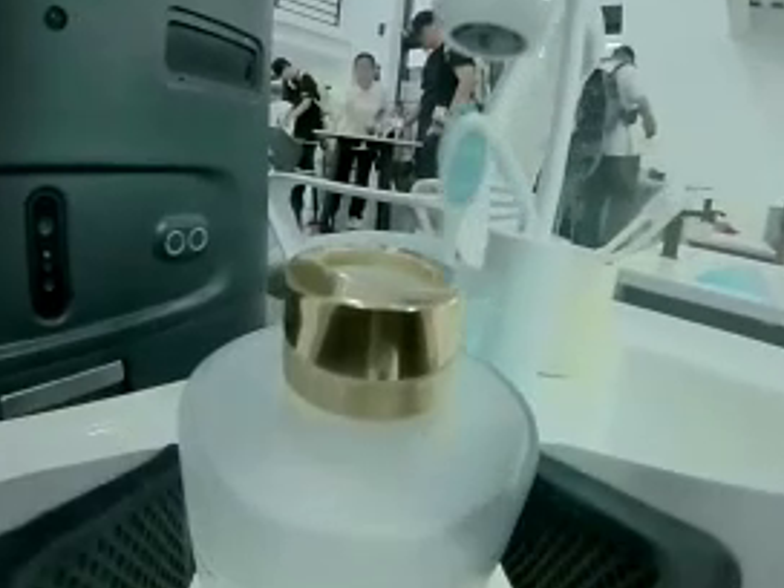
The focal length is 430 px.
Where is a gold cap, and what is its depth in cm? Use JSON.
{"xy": [373, 315], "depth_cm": 5.9}
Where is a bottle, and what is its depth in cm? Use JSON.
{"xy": [361, 465], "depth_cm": 6.1}
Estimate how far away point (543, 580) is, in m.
0.064
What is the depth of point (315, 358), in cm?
6.3
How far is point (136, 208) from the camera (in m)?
0.309
